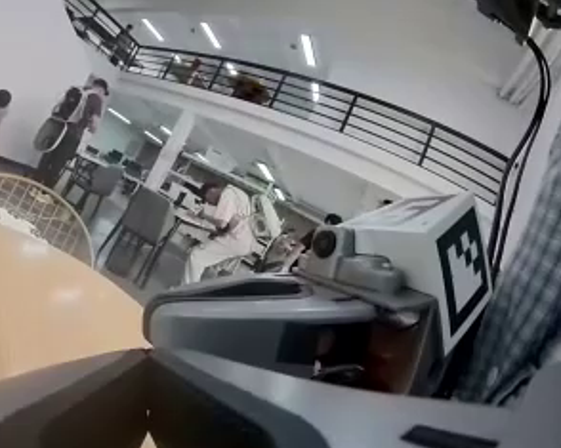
| the spot at pixel (56, 138)-to-spot at pixel (367, 52) depth gap (metres) | 2.12 |
| the spot at pixel (60, 44) distance from viewpoint (metres) | 2.67 |
| the spot at pixel (56, 138) → the spot at pixel (39, 48) length (metres) | 1.64 |
| the spot at pixel (413, 126) / the spot at pixel (315, 40) distance (metres) | 1.94 |
